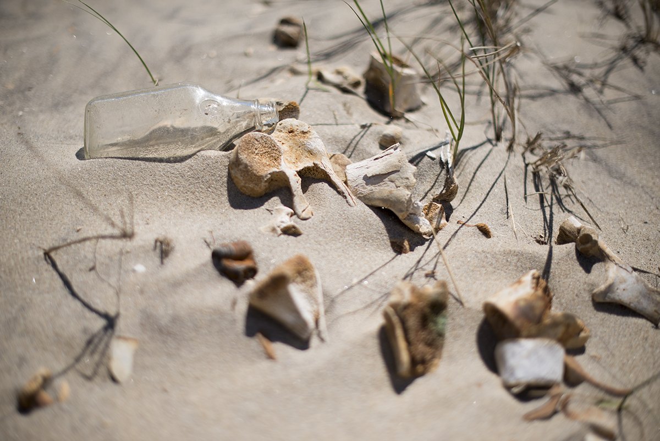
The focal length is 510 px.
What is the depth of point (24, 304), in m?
0.37
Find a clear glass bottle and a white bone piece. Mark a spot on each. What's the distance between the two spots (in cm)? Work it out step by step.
Clear glass bottle: at (169, 121), depth ≈ 47.4 cm
White bone piece: at (283, 163), depth ≈ 43.5 cm
Offset in the image plane ≈ 11.7 cm
Depth offset = 47.4 − 43.5 = 3.9 cm
Distance = √(offset in the image plane² + depth offset²) = √(11.7² + 3.9²) = 12.3 cm
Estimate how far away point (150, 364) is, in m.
0.35
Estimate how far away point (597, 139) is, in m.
0.61
